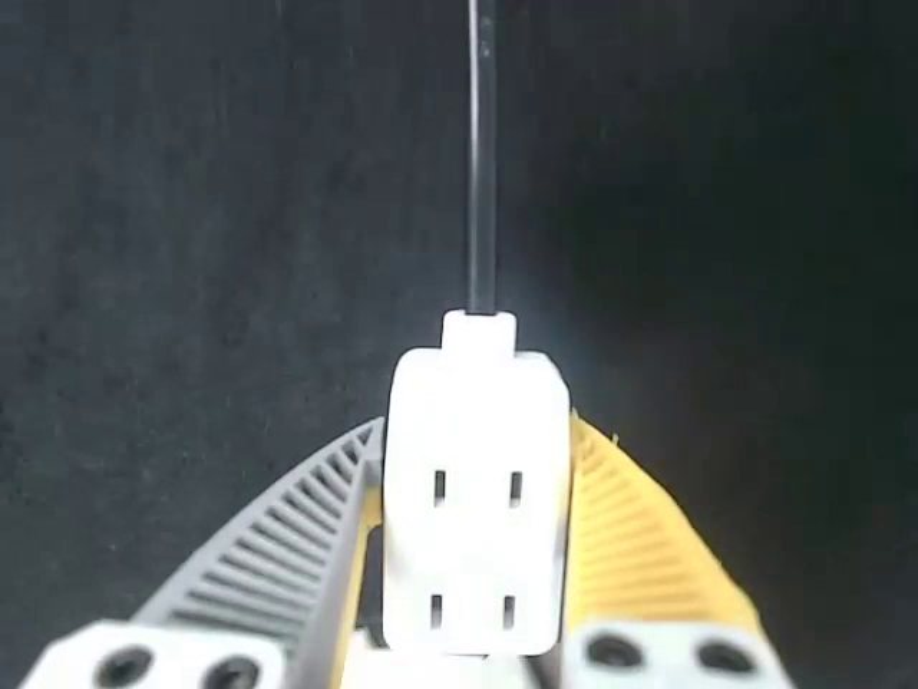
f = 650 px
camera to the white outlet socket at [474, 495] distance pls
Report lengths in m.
Roughly 0.116 metres.
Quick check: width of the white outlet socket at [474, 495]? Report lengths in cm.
Roughly 3.4 centimetres.
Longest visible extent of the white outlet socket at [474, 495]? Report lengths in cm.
Roughly 6.3 centimetres.
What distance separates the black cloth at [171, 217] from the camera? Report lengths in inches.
Roughly 7.4 inches.
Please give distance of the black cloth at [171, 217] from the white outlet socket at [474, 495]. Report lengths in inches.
Roughly 5.0 inches.
